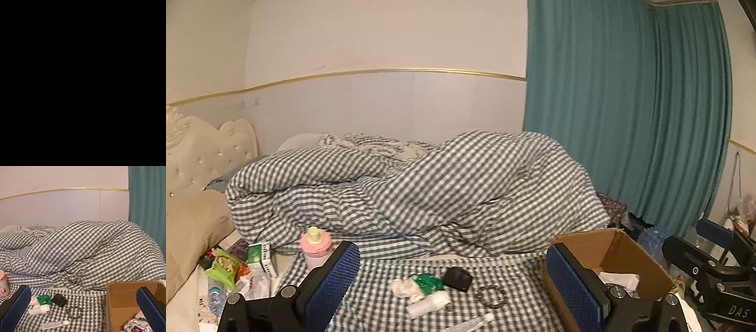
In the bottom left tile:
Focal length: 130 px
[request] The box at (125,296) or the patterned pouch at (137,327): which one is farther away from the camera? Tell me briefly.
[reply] The box.
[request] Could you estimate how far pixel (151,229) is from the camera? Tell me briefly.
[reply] Close to 141.7 cm.
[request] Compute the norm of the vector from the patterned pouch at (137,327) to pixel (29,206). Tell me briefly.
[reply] Best guess: 154.9 cm.
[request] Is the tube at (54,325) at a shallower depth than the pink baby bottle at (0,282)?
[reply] yep
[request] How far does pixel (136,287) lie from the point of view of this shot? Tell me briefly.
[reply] Depth: 45.1 cm.
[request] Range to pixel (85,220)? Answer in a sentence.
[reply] The depth is 140.3 cm.
